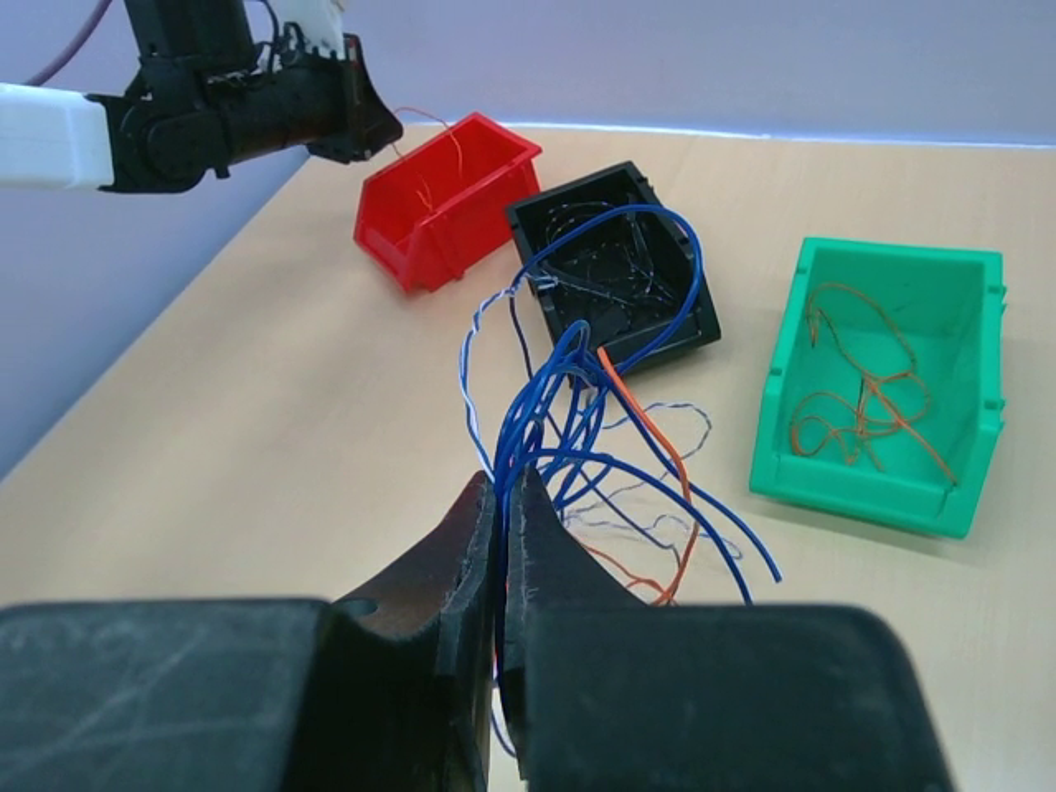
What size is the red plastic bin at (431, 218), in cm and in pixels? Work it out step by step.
Physical size ≈ 18.8 cm
Edge pixels: (373, 258), (528, 140)
Size in pixels = √((528 - 373)² + (258 - 140)²) = 195 px
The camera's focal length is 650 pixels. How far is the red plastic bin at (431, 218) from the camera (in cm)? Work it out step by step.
Distance from the camera = focal length × physical size / size in pixels = 650 × 18.8 / 195 = 62.7 cm
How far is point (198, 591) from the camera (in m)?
0.498
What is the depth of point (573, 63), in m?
0.702
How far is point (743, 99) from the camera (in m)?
0.651
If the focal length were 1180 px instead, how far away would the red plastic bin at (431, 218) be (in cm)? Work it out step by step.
Distance from the camera = focal length × physical size / size in pixels = 1180 × 18.8 / 195 = 113.8 cm
